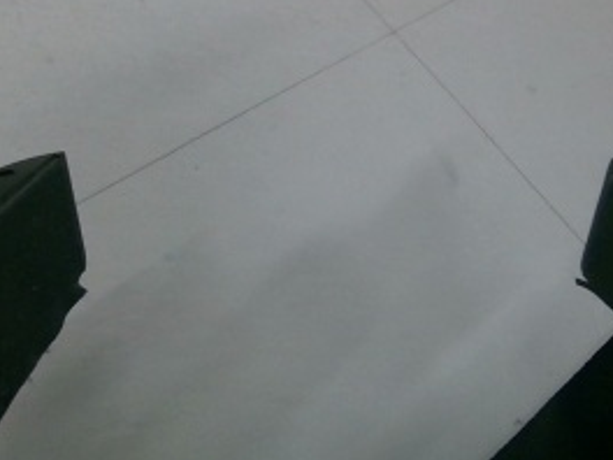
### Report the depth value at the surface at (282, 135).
Its depth is about 14.1cm.

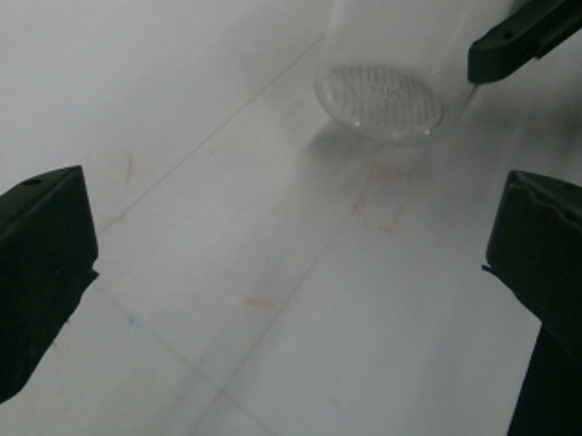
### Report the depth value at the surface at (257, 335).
Its depth is about 17.7cm.

